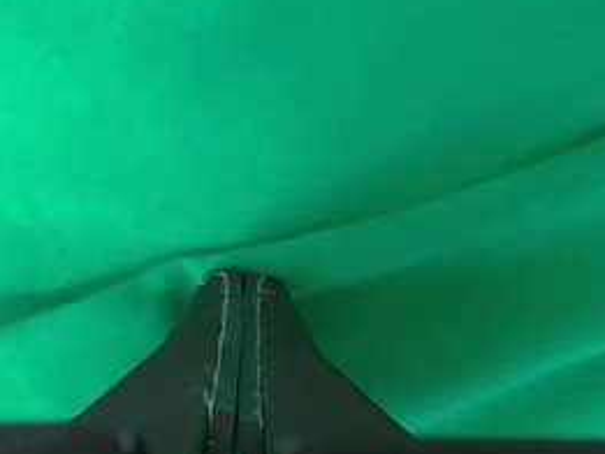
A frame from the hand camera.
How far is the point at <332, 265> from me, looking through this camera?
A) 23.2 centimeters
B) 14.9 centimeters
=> B
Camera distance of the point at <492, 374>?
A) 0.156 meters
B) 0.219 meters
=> A
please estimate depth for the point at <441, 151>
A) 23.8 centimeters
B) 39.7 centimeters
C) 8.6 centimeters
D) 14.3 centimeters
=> D
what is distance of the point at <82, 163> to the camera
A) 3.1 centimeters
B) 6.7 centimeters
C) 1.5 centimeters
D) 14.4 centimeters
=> D
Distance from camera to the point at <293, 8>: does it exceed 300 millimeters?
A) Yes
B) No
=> B
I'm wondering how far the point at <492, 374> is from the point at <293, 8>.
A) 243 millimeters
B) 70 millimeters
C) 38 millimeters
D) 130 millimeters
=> B
